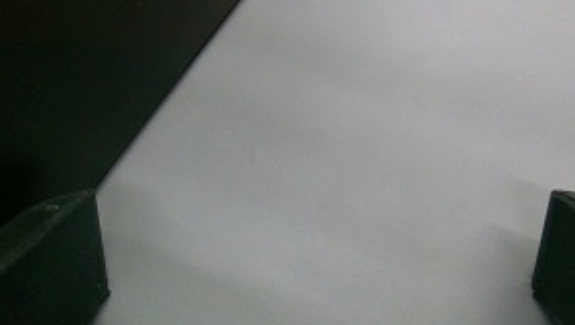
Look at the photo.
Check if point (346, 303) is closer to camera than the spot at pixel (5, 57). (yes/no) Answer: no
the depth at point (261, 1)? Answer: The camera sees point (261, 1) at a depth of 12 centimetres.
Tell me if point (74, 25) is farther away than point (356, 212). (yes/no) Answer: no
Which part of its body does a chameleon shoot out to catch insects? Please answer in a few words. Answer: Its long, sticky tongue
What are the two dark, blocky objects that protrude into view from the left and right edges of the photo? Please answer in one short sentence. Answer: They appear to be the fingers of the gripper.
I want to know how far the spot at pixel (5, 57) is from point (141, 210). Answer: From the spot at pixel (5, 57) to point (141, 210) it is 4 centimetres.
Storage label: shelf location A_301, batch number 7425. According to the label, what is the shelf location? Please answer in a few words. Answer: Shelf location A_301
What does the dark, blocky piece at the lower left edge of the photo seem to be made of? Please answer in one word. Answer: Rubber
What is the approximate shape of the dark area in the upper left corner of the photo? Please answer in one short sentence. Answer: The dark area is roughly triangular.
